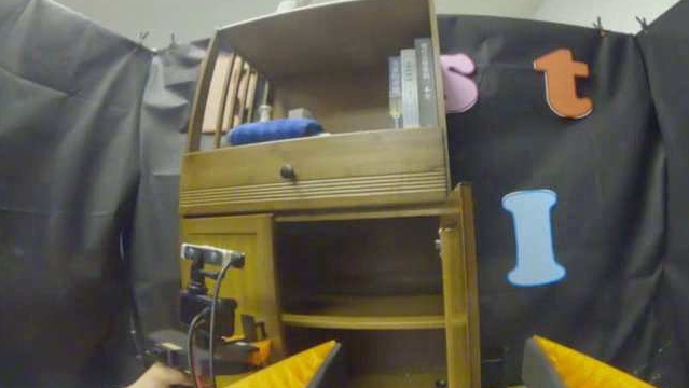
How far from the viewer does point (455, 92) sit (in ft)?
3.25

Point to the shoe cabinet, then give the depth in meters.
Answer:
(327,236), 0.970 meters

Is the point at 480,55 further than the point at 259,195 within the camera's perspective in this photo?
Yes

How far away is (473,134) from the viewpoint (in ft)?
3.15

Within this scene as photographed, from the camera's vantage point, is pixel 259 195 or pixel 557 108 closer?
pixel 259 195

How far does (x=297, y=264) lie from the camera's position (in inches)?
38.36

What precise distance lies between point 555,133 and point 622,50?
0.55m

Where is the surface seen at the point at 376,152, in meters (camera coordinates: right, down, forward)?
(0.056, -0.083, 0.603)

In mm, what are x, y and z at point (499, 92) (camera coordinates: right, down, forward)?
(470, -370, 959)

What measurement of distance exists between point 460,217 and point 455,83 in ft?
2.81

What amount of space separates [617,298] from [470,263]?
0.91 metres

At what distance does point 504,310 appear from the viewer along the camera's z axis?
0.83 metres

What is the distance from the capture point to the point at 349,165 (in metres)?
0.61

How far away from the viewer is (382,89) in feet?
3.42

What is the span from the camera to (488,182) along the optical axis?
3.017 feet

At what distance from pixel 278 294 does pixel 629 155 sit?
1074mm

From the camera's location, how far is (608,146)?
2.741ft
